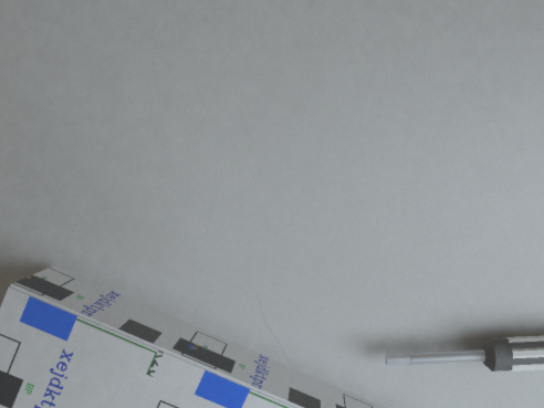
Give me the depth of the spot at pixel (x=244, y=13). Tell me briefly.
21.9 centimeters, roughly.
how far the screwdriver @ (x=525, y=353) from the spot at pixel (x=478, y=60)
Tell me briefly.
Looks like 12.0 centimeters.
Less than 10 centimeters between the lens and the screwdriver @ (x=525, y=353)?
No
i need the depth for the spot at pixel (x=478, y=60)
Tell me briefly.
Around 21.3 centimeters.
